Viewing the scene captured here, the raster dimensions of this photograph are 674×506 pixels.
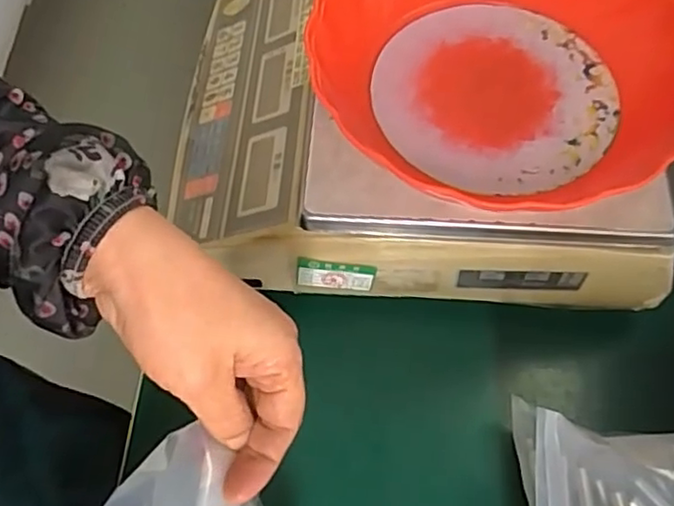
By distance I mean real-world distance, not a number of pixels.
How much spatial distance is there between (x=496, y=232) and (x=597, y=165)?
0.07 m

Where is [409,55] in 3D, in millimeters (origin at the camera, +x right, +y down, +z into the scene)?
(44, -120, 389)

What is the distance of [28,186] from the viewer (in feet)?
0.77

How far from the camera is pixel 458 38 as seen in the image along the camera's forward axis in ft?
1.30

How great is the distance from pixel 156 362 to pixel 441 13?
0.29 metres

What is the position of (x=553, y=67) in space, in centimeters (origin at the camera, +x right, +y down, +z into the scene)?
(13.2, -11.3, 38.8)

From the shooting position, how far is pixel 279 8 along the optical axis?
1.582ft

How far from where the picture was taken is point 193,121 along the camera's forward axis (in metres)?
0.47

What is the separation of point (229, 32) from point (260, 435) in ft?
1.11

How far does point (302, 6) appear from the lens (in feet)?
1.53

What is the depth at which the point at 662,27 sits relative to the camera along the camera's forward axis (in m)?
0.36

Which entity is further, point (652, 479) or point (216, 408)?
point (652, 479)

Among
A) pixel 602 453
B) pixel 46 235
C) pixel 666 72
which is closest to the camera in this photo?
pixel 46 235

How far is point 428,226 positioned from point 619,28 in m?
0.17

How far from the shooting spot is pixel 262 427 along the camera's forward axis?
272mm

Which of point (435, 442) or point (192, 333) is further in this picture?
point (435, 442)

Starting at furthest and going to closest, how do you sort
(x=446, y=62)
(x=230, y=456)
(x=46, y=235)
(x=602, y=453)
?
(x=446, y=62), (x=602, y=453), (x=230, y=456), (x=46, y=235)

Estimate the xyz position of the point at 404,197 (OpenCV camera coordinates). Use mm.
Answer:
(37, -30, 350)

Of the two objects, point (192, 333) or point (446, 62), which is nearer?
point (192, 333)

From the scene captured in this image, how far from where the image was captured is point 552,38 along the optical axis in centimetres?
40.1

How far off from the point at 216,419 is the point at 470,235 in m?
0.17

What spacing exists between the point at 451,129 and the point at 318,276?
11.9 cm

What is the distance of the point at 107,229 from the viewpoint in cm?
23.7
